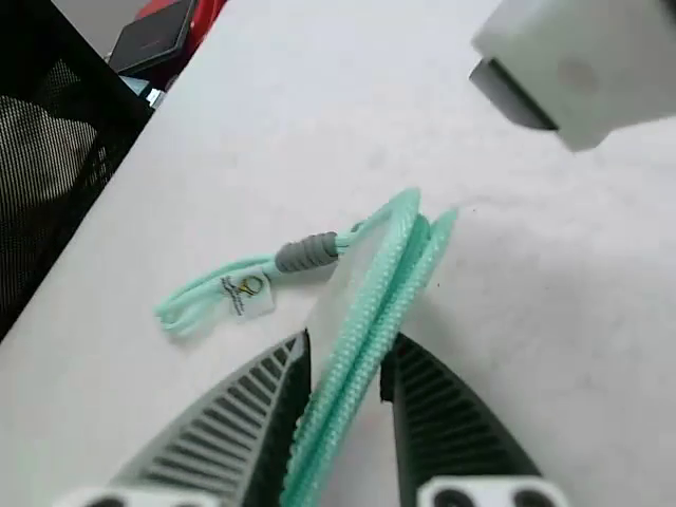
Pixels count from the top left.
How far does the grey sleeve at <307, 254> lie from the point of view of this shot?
10.5 inches
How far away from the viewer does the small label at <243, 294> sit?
11.7 inches
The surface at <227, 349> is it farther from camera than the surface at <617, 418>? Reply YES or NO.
YES
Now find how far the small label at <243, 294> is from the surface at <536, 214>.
6.9 inches
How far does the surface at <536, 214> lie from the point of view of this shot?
8.6 inches
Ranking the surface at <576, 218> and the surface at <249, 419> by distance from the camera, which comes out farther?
the surface at <576, 218>
